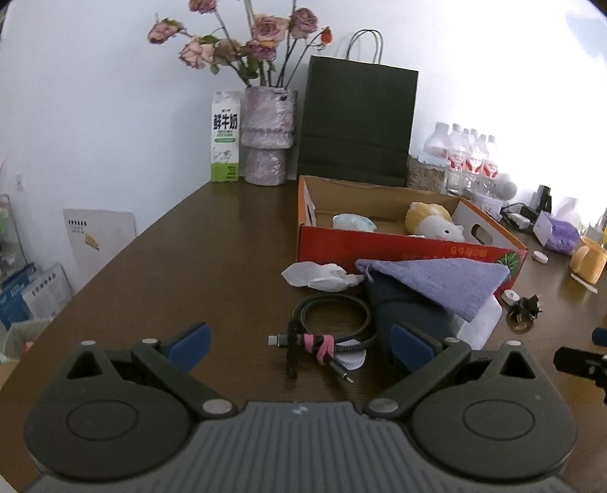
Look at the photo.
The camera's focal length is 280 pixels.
Prompt: Range to the flower vase located at (268, 137)?
Response: about 0.607 m

Prompt: What distance is the orange cardboard box located at (398, 248) from the camera at?
Response: about 0.306 m

Prompt: Could you tell me how far apart the purple cloth located at (440, 281) and the orange cardboard box located at (398, 248) really are?
Response: about 0.081 m

Prompt: What distance is the plush hamster located at (433, 224) from the camera at?
Response: about 0.419 m

Prompt: Tell me how much more distant the black paper bag located at (359, 121) is than the crumpled tissue located at (319, 275).
Response: about 0.302 m

Prompt: Compute the depth of the dark pouch located at (402, 303) in camera coordinates.
Response: about 0.232 m

